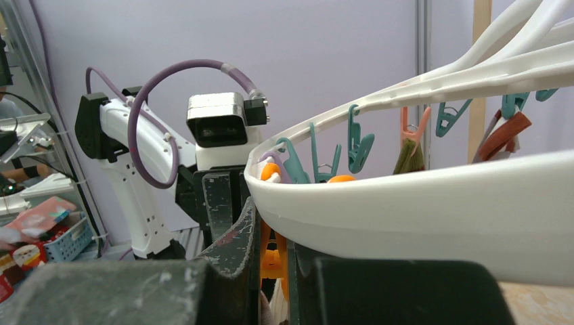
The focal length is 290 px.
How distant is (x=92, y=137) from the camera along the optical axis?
465 mm

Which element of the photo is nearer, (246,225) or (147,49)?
(246,225)

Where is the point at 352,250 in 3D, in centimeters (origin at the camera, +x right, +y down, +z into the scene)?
(1.9, 2.5, 8.4)

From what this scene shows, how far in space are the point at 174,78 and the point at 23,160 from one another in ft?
1.414

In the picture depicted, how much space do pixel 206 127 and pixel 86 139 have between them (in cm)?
37.4

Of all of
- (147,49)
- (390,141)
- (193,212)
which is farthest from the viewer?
(390,141)

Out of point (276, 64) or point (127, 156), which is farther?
point (276, 64)

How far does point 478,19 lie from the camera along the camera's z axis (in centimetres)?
47.1

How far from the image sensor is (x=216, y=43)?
30.41 inches

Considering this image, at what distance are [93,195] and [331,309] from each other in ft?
3.155

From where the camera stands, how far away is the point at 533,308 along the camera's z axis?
48.7 centimetres

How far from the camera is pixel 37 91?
70.6 cm

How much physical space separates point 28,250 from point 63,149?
269mm

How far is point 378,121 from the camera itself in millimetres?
909

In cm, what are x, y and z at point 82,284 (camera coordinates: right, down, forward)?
(-2.3, 1.3, 3.2)

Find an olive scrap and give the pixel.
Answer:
[408, 157]

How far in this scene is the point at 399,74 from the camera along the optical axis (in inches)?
34.44

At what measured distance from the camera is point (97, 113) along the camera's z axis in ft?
1.455
